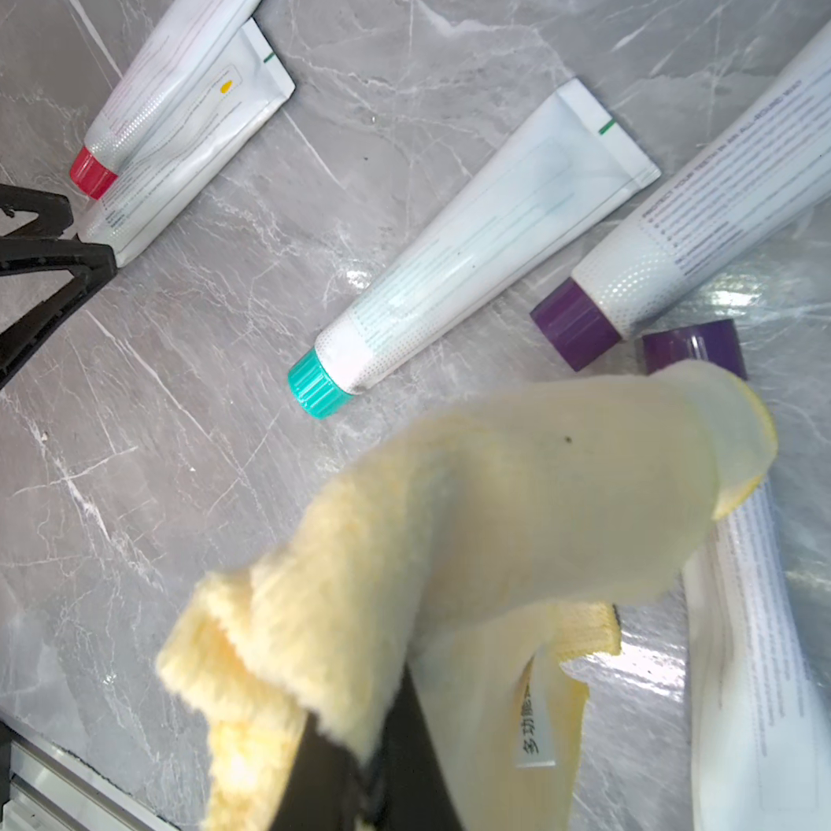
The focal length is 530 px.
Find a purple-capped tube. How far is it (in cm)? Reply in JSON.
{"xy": [754, 677], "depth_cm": 15.9}
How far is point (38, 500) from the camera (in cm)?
36.9
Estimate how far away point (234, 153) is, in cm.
27.8
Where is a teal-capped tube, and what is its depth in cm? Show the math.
Position in the image: (470, 252)
Opposite edges: (290, 370), (618, 124)
Apparent size = sqrt((618 - 290)^2 + (370 - 124)^2) = 410 px
Actual size: about 16.2 cm
Depth = focal length * actual size / apparent size = 530 * 16.2 / 410 = 20.9 cm
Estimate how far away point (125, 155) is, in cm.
29.0
